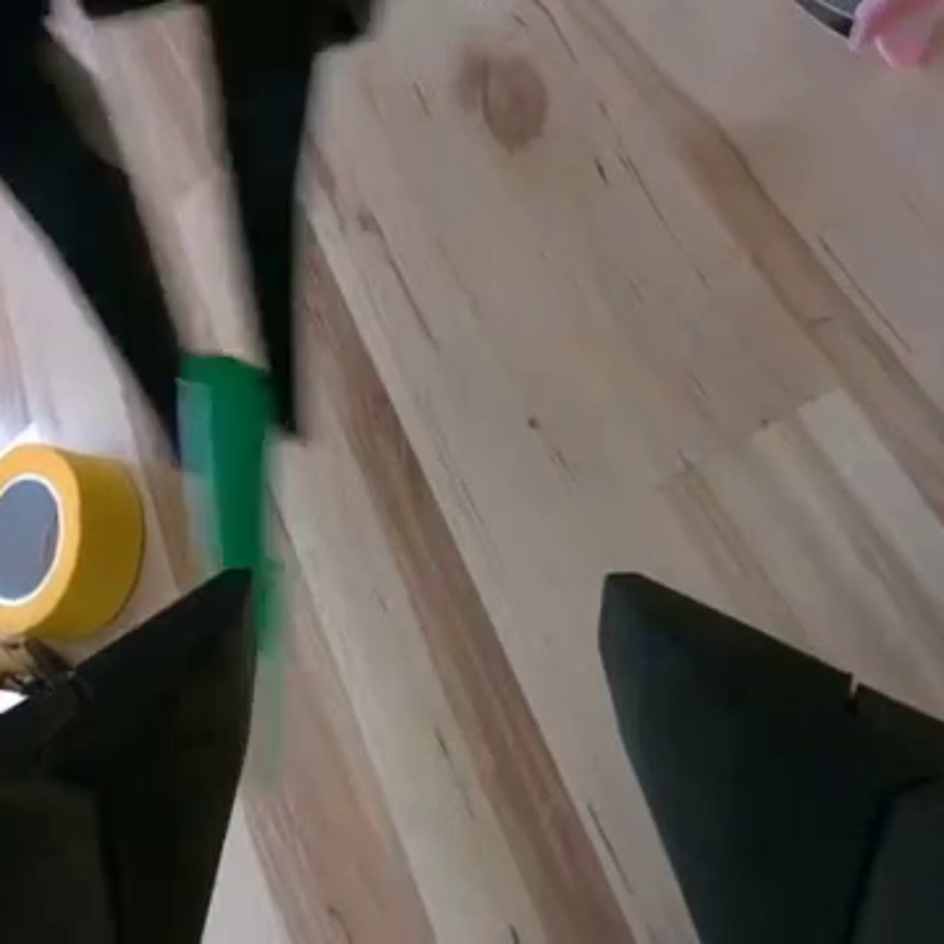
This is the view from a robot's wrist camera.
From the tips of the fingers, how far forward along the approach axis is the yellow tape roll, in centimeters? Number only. 14.3
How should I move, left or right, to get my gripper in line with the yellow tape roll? left
